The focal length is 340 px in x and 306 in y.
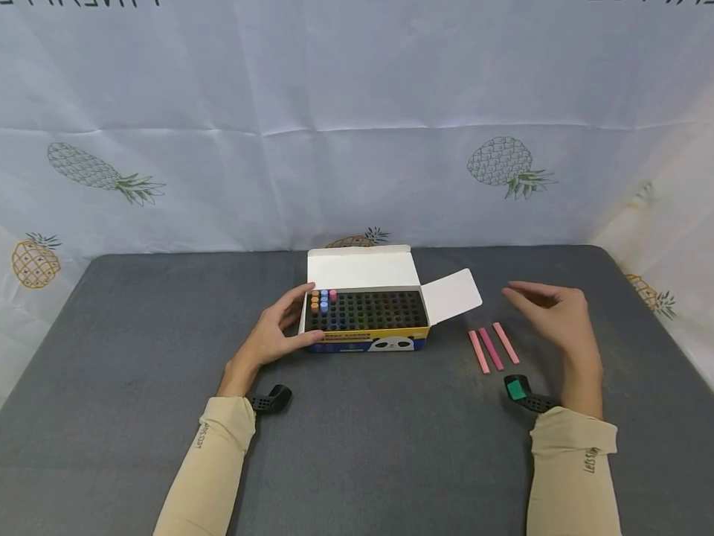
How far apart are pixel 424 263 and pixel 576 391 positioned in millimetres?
339

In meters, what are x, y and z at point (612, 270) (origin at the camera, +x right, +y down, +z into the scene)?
(0.464, 0.005, 0.663)

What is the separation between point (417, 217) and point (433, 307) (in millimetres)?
203

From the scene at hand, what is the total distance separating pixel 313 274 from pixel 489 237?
14.15 inches

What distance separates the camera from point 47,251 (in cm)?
60.3

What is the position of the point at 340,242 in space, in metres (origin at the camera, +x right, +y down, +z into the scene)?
(-0.033, -0.055, 0.659)

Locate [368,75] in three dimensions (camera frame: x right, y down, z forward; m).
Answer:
(0.013, -0.253, 0.407)

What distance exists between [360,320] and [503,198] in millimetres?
333

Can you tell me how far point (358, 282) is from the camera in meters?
0.530

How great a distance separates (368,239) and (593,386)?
401 millimetres

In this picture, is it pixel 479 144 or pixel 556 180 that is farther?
pixel 556 180

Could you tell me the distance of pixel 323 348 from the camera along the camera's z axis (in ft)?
1.688

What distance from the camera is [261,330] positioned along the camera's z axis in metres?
0.475

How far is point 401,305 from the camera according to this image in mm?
523

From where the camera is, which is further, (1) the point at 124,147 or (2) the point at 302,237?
(2) the point at 302,237

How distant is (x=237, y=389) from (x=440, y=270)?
0.423 metres

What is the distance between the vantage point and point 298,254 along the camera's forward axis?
2.157 ft

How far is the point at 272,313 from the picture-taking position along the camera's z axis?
0.491 metres

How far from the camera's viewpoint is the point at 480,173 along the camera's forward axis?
54.8cm

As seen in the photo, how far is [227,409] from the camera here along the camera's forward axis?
0.407 meters

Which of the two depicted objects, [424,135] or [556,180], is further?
[556,180]
